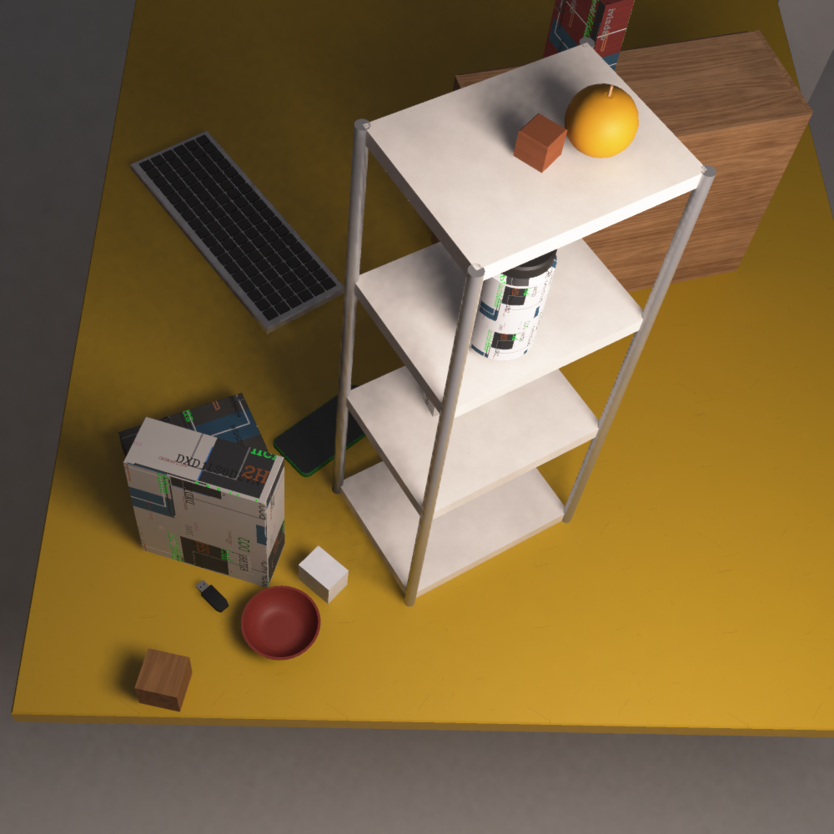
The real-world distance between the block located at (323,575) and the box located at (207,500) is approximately 0.6 ft.
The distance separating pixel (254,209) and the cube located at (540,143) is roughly 2.7 ft.
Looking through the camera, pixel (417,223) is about 5.8 ft away.
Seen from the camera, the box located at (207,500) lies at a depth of 4.3 ft.
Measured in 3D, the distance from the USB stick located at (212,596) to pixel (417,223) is 2.1 ft.
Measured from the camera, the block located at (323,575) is 4.6 ft away.
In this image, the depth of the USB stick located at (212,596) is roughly 4.7 ft.
